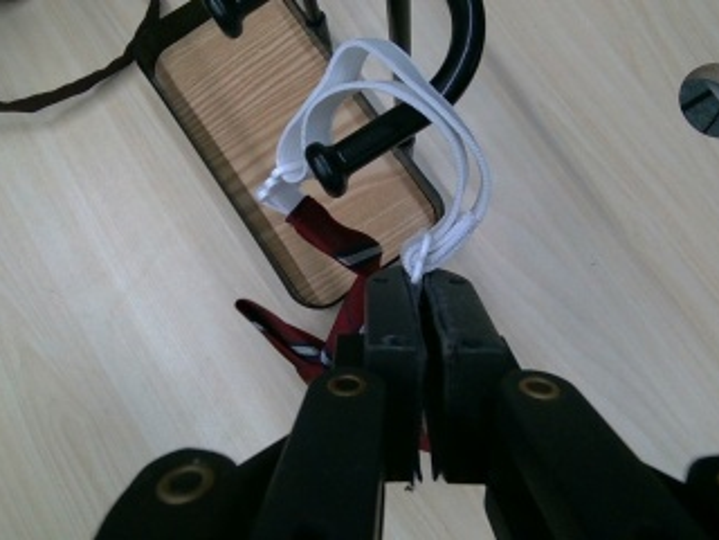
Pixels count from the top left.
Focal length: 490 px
Query: distance camera point (207, 372)
Answer in millimetres. Tell me briefly.
Result: The range from the camera to point (207, 372) is 296 mm.
Query: Give me the range from the camera to the end peg at (374, 140). Answer in millimetres. Use a full sentence.
Result: The camera depth at the end peg at (374, 140) is 92 mm.
Query: Is it more than 700 mm from the camera to point (490, 230)?
Result: no
Query: Tell me if point (7, 509) is nearer to the camera than 400 mm.
Result: yes
